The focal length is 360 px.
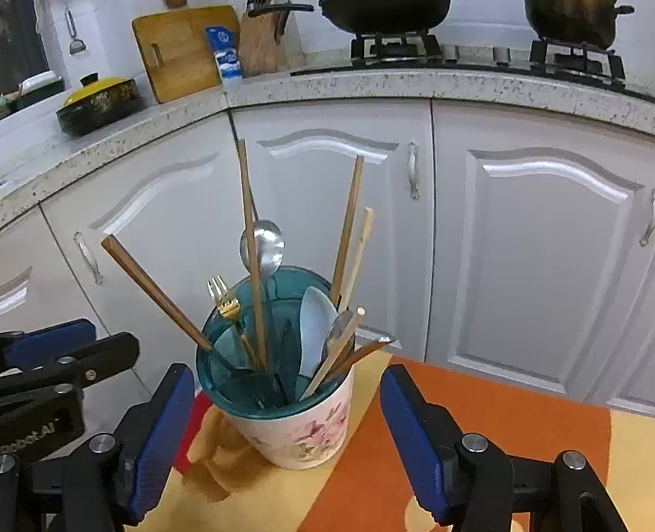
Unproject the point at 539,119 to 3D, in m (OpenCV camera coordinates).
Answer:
(0.334, -0.224, 0.457)

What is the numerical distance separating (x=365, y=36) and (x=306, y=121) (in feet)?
1.058

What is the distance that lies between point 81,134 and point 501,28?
1.216 m

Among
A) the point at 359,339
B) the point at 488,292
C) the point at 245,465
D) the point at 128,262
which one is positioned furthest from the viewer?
the point at 359,339

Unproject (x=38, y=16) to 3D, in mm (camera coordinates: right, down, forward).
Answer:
(-878, -830, 660)

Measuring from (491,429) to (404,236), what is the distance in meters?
0.477

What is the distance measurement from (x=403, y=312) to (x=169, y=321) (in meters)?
0.532

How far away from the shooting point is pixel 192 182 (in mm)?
707

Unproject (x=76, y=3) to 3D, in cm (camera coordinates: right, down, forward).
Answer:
(-75.3, -86.1, 70.7)

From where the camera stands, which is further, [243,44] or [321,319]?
[243,44]

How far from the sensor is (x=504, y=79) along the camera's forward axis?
436 millimetres

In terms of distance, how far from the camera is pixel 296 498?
0.263m

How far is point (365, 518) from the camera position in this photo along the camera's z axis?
24.2 cm

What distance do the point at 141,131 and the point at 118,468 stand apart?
2.051 ft

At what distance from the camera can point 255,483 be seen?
0.911ft

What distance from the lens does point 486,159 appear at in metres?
0.546

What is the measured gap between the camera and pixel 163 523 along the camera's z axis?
0.240 meters

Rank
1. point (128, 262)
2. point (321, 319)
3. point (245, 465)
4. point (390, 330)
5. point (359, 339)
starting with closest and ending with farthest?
point (128, 262) → point (321, 319) → point (245, 465) → point (390, 330) → point (359, 339)

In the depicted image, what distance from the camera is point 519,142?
0.497 meters

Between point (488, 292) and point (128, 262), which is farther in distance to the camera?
point (488, 292)

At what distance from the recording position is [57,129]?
80.7cm

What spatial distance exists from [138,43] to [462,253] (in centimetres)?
95.5

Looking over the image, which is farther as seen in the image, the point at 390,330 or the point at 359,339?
the point at 359,339
